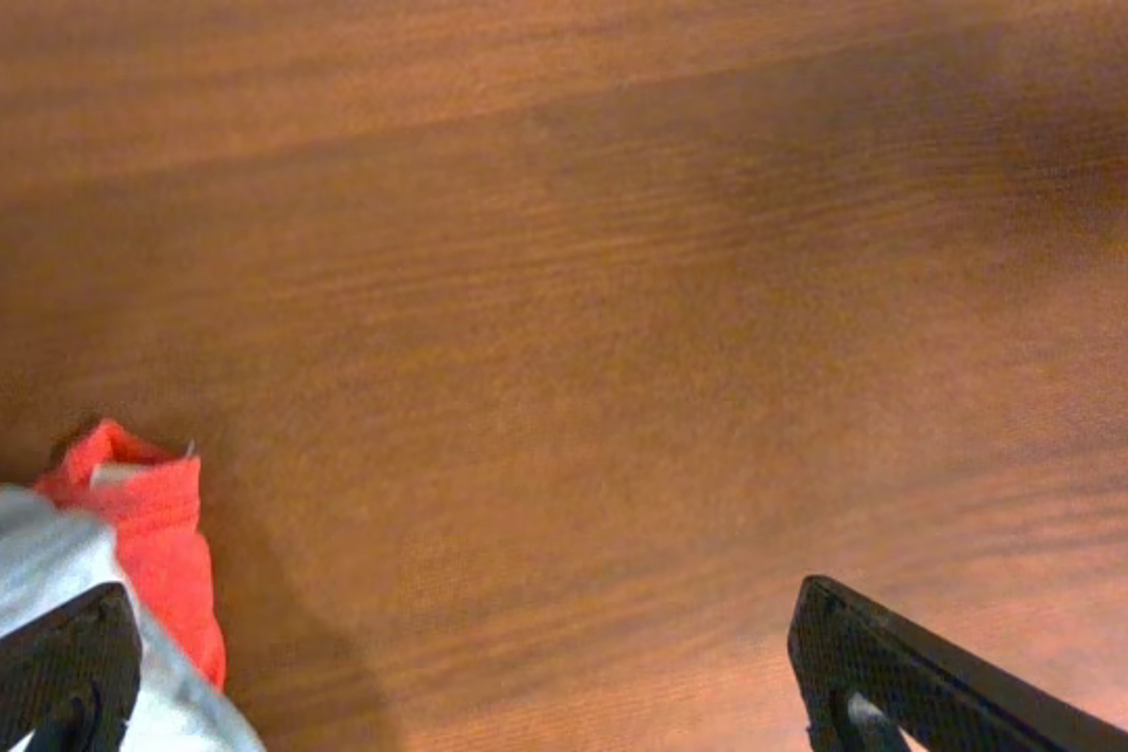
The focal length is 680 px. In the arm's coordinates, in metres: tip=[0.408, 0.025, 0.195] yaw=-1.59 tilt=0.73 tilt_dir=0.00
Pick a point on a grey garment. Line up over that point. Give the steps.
Grey garment: at (11, 556)
Going straight down, the gripper lands at: (473, 583)
Gap right in the picture ~ -0.160 m
Gap up in the picture ~ 0.009 m
Picture right, in the arm's axes = (cos(yaw), sin(yaw)) = (cos(-1.59), sin(-1.59)) = (-0.019, -1.000)
Picture up, in the arm's axes = (-sin(yaw), cos(yaw)) = (1.000, -0.019)
Move = gap right * picture right + gap up * picture up = -0.160 * (-0.019, -1.000) + 0.009 * (1.000, -0.019) = (0.012, 0.160) m
New position = tip + move = (0.408, 0.025) + (0.012, 0.160) = (0.420, 0.185) m
Distance to move = sqrt(0.012**2 + 0.160**2) = 0.160 m
Lined up already (within 0.02 m)? 0.160 >= 0.02, so no
